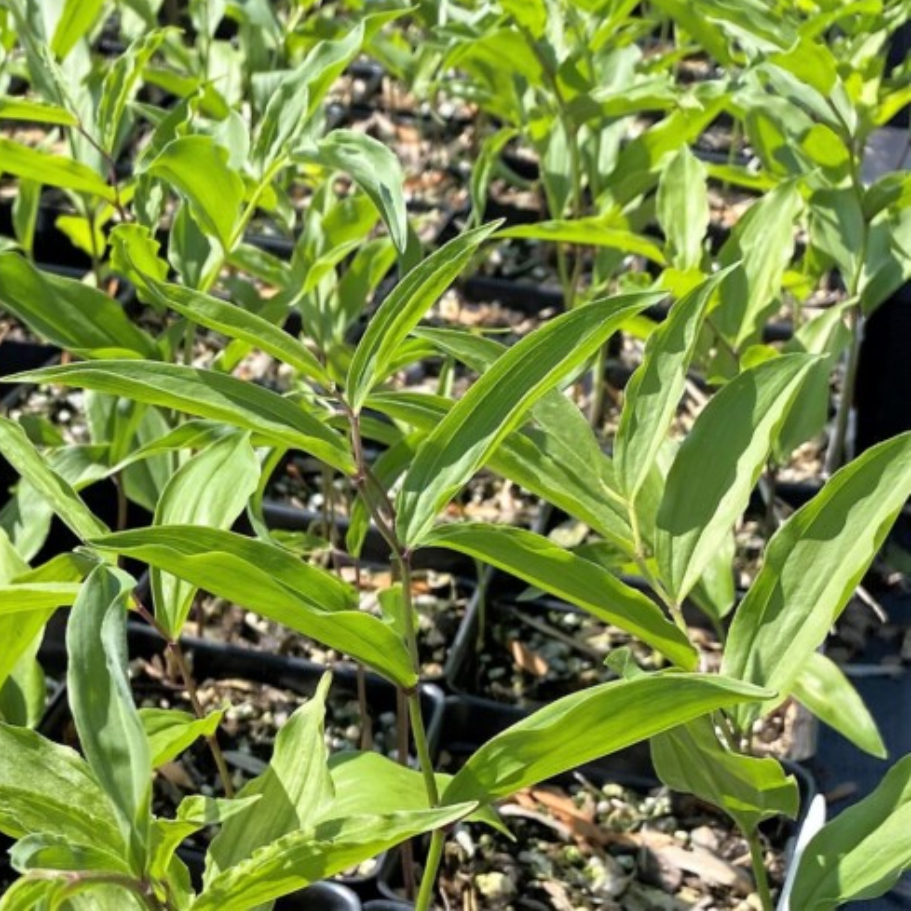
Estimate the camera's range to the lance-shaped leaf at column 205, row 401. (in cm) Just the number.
53.4

